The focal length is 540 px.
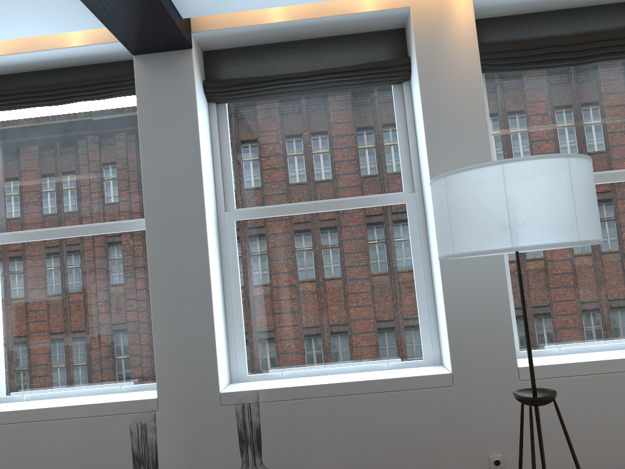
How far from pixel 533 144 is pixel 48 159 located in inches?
136

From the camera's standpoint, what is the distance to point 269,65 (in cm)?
379

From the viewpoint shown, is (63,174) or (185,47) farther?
(63,174)

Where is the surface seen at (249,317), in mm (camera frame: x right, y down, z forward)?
(-435, 569, 3725)

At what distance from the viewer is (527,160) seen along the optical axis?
7.00ft

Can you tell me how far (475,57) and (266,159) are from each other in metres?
1.54

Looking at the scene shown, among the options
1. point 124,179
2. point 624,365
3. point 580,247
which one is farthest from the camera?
point 124,179

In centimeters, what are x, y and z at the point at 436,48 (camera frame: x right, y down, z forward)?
(79, -118, 345)

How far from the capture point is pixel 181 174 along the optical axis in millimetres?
3483

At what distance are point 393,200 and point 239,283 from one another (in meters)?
1.20

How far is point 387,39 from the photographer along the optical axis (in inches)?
148

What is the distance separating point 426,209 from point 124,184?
7.01ft

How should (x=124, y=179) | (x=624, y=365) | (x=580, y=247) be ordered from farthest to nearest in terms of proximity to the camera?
(x=124, y=179) > (x=580, y=247) > (x=624, y=365)

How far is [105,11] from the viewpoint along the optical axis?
2.98m

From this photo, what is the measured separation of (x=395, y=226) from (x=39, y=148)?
2.63m

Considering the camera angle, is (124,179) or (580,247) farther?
(124,179)

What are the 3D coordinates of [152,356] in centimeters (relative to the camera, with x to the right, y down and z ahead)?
(-110, 84, 374)

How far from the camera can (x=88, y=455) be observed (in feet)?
11.1

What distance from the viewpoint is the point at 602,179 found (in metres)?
3.65

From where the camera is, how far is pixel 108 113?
3930mm

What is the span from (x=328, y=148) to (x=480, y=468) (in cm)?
228

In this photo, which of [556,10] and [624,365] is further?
[556,10]

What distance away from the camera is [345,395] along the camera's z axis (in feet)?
10.9
